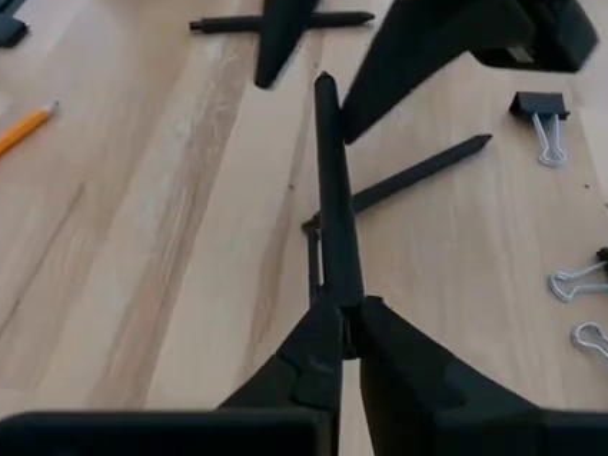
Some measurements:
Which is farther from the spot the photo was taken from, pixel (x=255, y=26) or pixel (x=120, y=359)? pixel (x=255, y=26)
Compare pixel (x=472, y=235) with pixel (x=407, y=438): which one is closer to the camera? pixel (x=407, y=438)
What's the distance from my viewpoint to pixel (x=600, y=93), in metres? 0.345 meters
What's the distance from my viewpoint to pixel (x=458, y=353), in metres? 0.220 meters
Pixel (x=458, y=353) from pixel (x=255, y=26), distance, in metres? 0.274 meters
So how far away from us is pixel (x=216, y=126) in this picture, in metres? 0.293 meters
